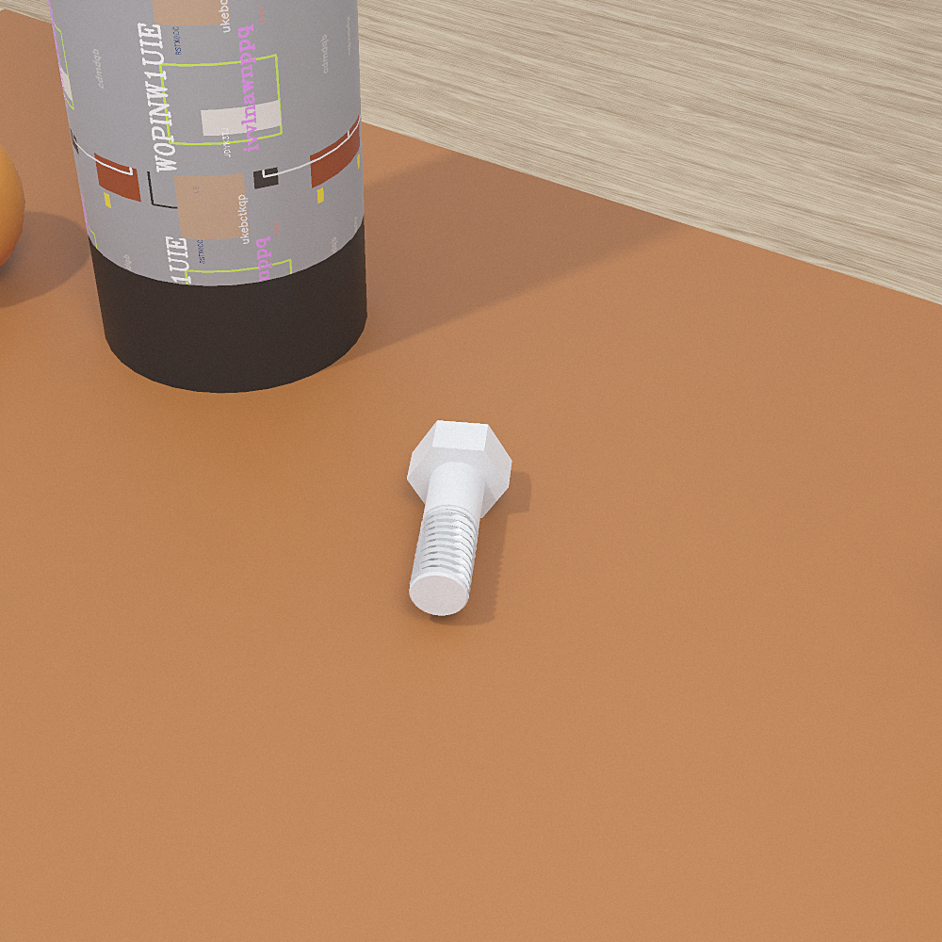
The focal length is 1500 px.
How long would a straight line from the point at 849,23 to the bolt at 454,507 be? 231.9 centimeters
What's the z-distance of the bolt at 454,507 from the camera? 40.1 centimeters
camera to the point at 119,265 longer than camera to the point at 849,23? Yes or no? no
How far away does the point at 377,258 sit from the point where this was shot? 53.4 centimeters
Tell me how far it is between the point at 119,265 and the point at 791,361. 21.6 centimeters
From this vantage point, how far off is the point at 192,371? 46.7 centimeters
